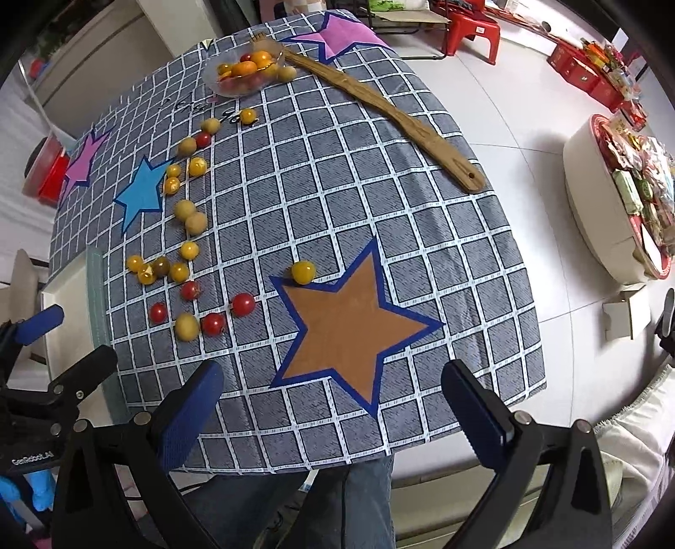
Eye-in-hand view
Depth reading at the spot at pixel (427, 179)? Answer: Around 27.0 cm
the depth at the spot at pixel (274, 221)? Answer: Around 27.9 cm
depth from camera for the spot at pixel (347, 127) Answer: Around 28.8 cm
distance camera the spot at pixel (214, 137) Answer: Around 30.9 cm
